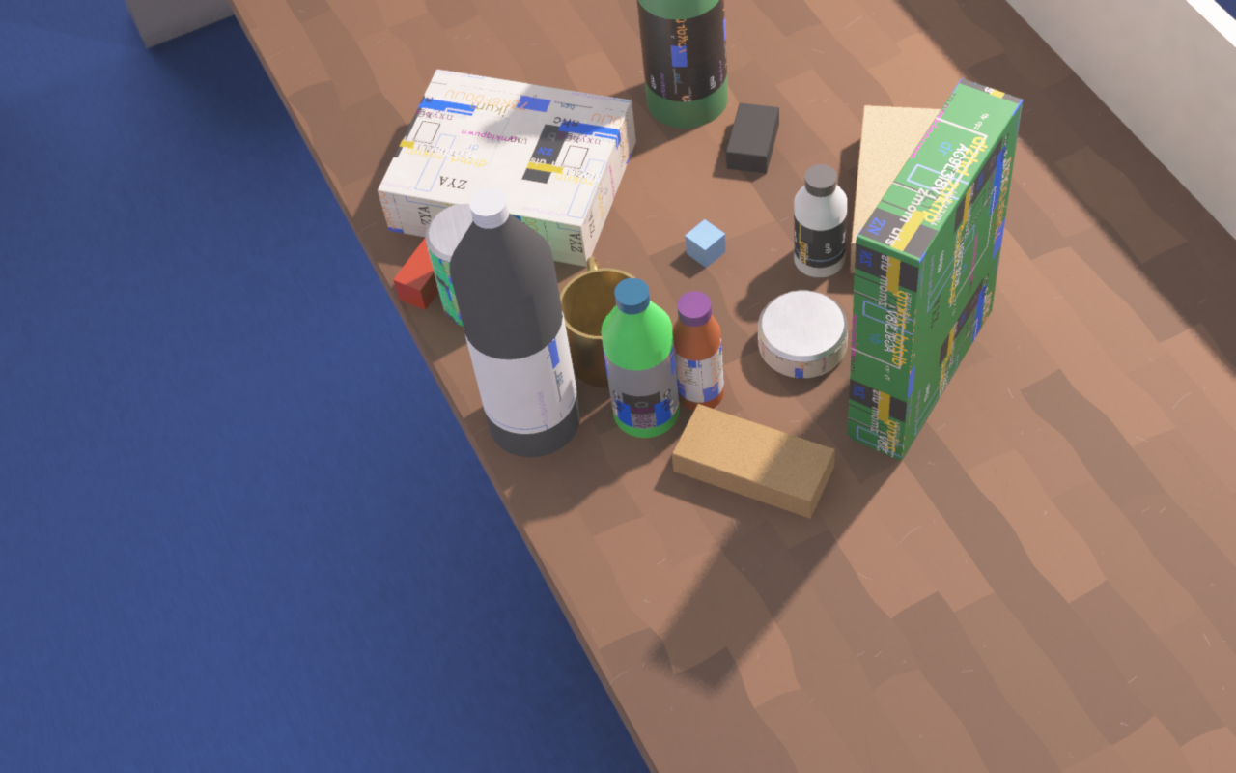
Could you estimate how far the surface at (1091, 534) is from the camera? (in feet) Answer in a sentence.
The camera's distance to the surface at (1091, 534) comes out to 5.1ft.
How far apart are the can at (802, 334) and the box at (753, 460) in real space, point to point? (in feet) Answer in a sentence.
Between the can at (802, 334) and the box at (753, 460), the distance is 0.5ft.
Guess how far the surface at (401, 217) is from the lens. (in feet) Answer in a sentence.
The distance between the lens and the surface at (401, 217) is 5.9ft.
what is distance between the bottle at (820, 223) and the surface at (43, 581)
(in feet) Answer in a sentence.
The straight-line distance between the bottle at (820, 223) and the surface at (43, 581) is 5.1ft.
